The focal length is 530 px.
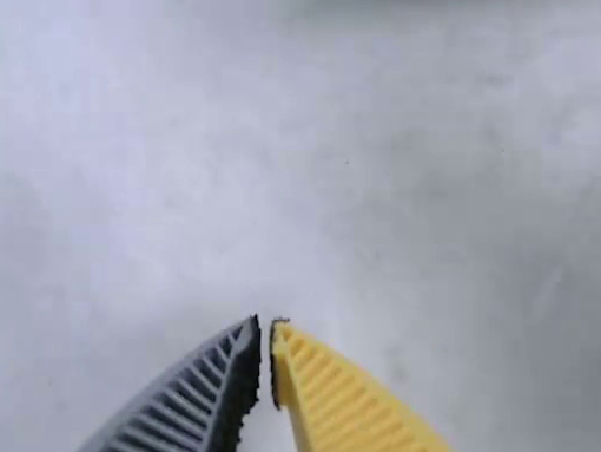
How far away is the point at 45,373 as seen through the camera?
0.167 metres

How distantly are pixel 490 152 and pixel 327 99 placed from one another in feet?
0.185

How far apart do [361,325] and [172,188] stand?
0.078 m

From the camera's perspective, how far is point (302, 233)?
169mm

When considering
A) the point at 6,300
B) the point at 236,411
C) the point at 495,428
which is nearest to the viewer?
the point at 236,411

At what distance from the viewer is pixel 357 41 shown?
0.188 meters

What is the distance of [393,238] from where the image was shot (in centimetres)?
16.4

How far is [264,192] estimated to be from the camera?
0.176 meters

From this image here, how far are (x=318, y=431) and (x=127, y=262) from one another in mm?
104

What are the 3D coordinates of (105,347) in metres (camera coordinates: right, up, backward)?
(-0.062, -0.038, -0.167)

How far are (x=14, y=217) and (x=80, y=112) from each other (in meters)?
0.044

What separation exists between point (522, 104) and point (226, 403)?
0.132 metres

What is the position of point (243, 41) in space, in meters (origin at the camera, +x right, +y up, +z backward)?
(-0.021, 0.066, -0.196)

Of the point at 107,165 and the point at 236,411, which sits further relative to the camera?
the point at 107,165

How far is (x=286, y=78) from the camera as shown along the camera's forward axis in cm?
18.8

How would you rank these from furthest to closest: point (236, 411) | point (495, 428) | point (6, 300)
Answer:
1. point (6, 300)
2. point (495, 428)
3. point (236, 411)

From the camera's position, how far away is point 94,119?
195 millimetres

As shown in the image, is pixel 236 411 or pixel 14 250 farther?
pixel 14 250

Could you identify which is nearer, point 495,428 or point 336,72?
point 495,428

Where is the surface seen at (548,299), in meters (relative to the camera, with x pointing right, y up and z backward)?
(0.071, -0.021, -0.152)

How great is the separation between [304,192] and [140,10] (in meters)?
0.101

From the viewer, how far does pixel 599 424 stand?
140mm

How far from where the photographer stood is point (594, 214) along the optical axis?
0.517 ft
